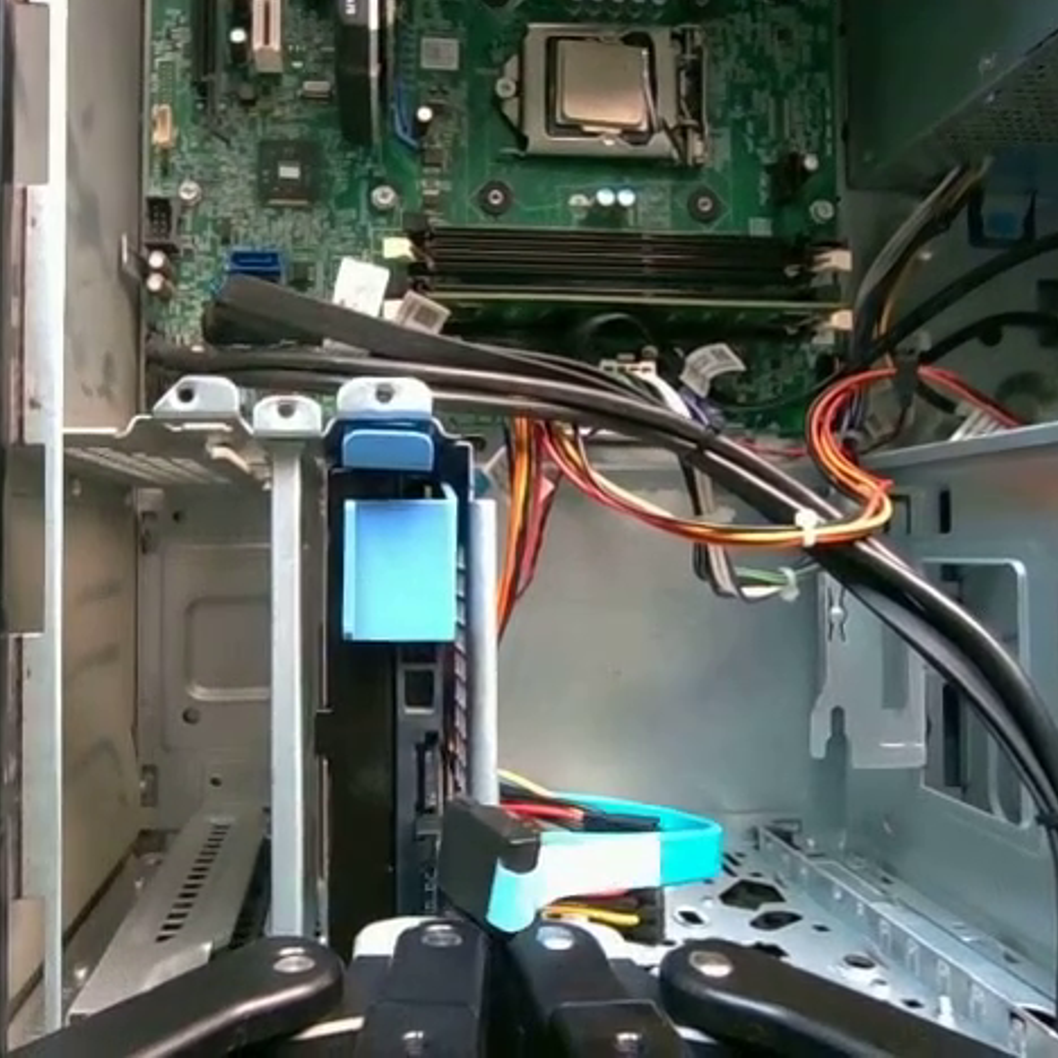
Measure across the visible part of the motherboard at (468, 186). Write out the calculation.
Actual size ≈ 24.4 cm
Edges: (145, 186), (837, 186)
Size in pixels = 837 - 145 = 692 px
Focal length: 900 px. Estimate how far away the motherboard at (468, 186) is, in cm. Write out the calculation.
Depth = focal length · actual size / size in pixels = 900 · 24.4 / 692 = 31.7 cm
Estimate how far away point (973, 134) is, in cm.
28.8
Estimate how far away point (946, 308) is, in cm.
30.8
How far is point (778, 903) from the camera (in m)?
0.27
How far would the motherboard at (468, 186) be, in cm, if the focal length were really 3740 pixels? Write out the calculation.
Depth = focal length · actual size / size in pixels = 3740 · 24.4 / 692 = 131.9 cm
